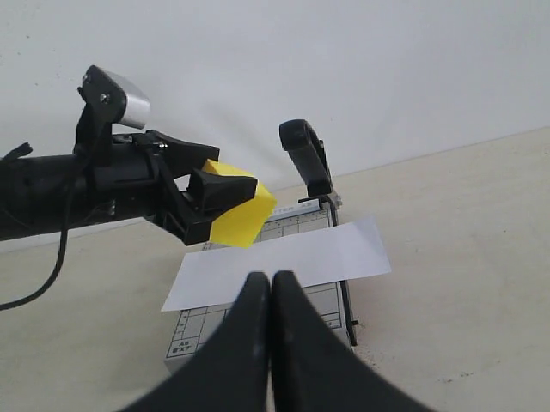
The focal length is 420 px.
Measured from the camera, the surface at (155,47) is 23.7 inches away.
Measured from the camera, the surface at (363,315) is 16.7 inches away.
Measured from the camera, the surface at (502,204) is 19.8 inches away.
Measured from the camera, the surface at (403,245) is 19.5 inches away.
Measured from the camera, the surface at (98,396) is 17.5 inches away.
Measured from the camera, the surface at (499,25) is 21.8 inches away.
